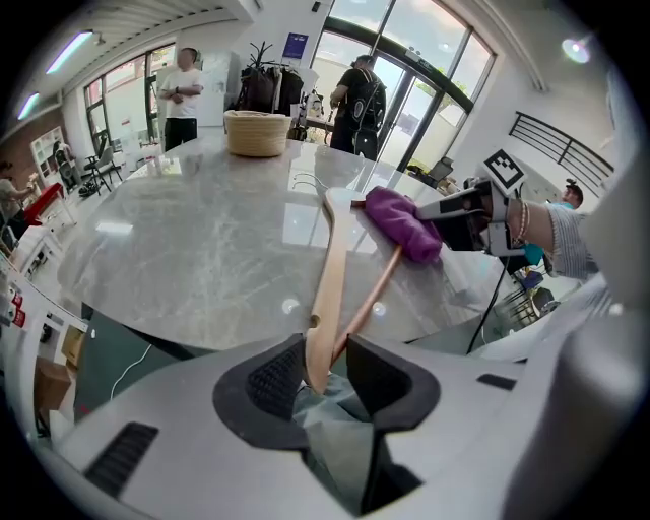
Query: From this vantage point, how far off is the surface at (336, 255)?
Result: Somewhere near 156 millimeters.
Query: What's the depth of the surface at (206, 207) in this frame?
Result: Depth: 165 millimeters.
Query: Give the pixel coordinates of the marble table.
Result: (183, 244)
